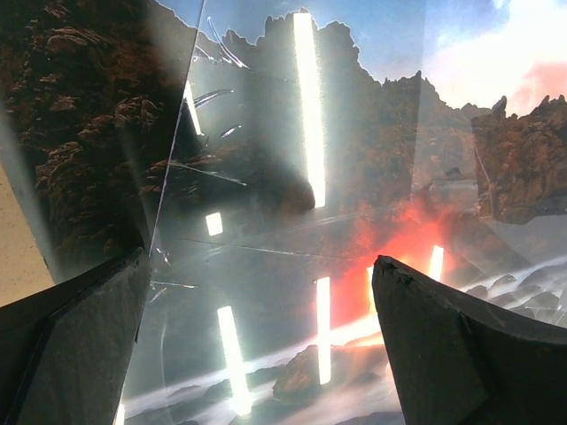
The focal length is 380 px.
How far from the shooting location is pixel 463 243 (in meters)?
0.217

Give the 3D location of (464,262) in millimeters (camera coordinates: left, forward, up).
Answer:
(-105, 225, -29)

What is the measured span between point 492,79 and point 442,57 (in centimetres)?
3.1

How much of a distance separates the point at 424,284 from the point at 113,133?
0.108 metres

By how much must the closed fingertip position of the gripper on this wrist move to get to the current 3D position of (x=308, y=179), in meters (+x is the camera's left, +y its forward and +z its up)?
(-0.021, 0.012, 0.033)

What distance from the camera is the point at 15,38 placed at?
0.343ft

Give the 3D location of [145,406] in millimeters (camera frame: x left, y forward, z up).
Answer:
(68, 185, -96)

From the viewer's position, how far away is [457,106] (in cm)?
17.3

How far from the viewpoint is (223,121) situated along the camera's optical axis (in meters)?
0.137

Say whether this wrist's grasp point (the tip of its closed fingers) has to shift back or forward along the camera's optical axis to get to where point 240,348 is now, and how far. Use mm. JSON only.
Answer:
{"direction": "forward", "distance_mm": 42}

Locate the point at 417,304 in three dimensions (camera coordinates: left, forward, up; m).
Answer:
(-0.036, 0.105, -0.025)

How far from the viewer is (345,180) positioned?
0.552 feet

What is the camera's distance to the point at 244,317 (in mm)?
182

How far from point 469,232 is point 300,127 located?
12.4cm

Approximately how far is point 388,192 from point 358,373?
0.401 ft

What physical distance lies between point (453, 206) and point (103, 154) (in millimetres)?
167

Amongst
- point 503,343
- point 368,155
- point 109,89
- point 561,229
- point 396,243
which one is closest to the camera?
point 503,343

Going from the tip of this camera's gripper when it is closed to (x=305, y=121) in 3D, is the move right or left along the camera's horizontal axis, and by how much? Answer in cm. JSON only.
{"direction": "right", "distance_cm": 1.8}

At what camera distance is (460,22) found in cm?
15.4

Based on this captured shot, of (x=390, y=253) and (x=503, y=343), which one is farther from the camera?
(x=390, y=253)

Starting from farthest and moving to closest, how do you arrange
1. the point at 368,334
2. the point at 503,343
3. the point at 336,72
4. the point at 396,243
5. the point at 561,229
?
the point at 561,229
the point at 368,334
the point at 396,243
the point at 336,72
the point at 503,343

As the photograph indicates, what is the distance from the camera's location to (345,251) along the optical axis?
0.616 feet

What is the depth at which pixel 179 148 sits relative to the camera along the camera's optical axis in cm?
13.6

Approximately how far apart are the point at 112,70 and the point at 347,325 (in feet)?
0.554

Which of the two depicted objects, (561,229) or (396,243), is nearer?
(396,243)

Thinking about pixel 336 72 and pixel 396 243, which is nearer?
pixel 336 72

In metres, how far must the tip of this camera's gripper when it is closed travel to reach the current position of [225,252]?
0.020
